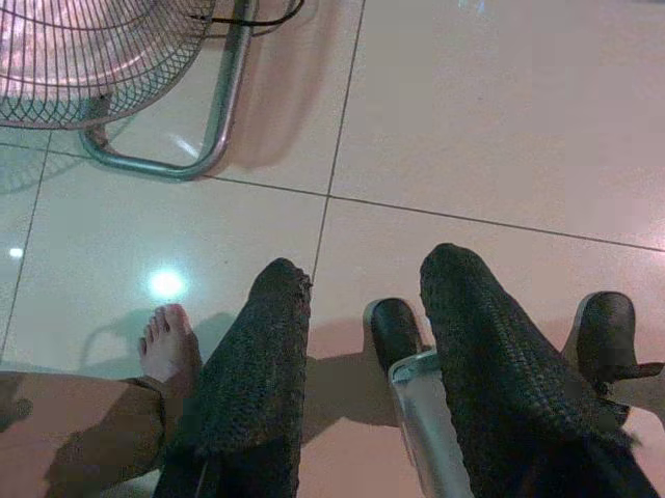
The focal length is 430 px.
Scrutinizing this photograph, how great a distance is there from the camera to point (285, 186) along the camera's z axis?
0.646 meters

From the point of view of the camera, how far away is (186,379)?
22.68 inches

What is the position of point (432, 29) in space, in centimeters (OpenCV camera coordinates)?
(14.5, -32.7, 63.0)

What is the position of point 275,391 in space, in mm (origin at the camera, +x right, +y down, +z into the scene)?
(-9, 22, 64)

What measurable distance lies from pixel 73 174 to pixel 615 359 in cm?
82.0

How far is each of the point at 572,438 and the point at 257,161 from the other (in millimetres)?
630

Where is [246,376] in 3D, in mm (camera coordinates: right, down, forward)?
(-14, 20, 64)

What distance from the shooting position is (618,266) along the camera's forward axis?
62.4 cm

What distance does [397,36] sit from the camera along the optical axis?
24.86 inches

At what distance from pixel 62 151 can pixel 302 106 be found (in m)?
0.377

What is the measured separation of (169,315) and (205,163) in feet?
0.766

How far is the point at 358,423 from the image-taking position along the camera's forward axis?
24.70 inches

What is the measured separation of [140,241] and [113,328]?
14.5 cm

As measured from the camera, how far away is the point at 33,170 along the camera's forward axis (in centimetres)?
65.4

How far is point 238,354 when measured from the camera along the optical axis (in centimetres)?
6.8

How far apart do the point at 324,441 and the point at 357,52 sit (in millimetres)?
583

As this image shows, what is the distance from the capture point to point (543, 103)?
2.050 feet

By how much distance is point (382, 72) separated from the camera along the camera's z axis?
0.633 meters
